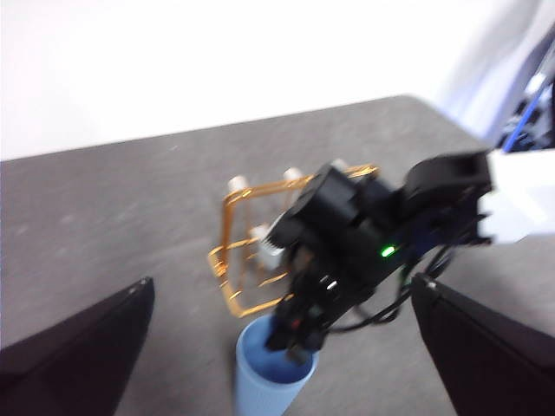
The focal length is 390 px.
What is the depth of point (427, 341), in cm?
12.0
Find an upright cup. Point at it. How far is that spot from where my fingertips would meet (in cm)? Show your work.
Where the fingertips would meet: pixel (283, 287), depth ≈ 13.3 cm
Upright cup: pixel (269, 386), depth ≈ 37.6 cm
Forward = object depth - fingertip depth = 37.6 - 13.3 = 24.3 cm
Right of the fingertips ≈ -1.4 cm
Down from the fingertips ≈ 14.2 cm
Total distance = sqrt(forward^2 + right^2 + down^2) = sqrt(24.3^2 + (-1.4)^2 + 14.2^2) = 28.2 cm
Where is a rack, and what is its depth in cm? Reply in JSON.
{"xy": [238, 260], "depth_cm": 62.4}
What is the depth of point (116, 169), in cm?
75.4
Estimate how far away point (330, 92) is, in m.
1.022
